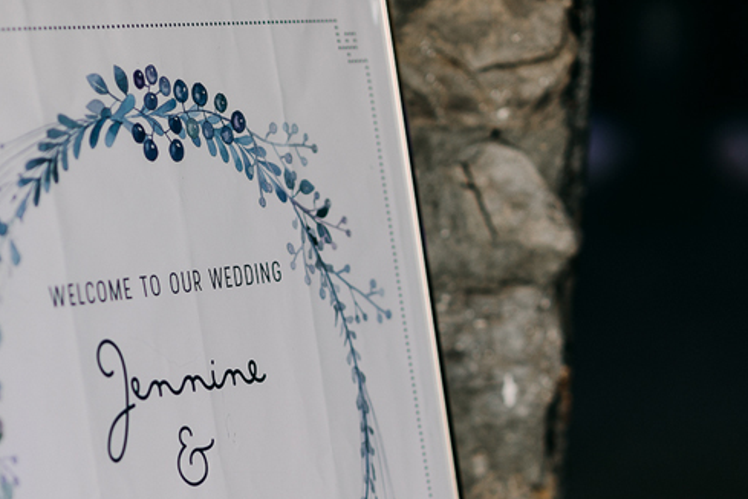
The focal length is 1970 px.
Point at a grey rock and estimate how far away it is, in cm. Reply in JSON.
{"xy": [491, 49], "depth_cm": 103.7}
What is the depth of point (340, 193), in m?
0.897
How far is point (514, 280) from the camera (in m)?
1.061
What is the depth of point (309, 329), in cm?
87.2
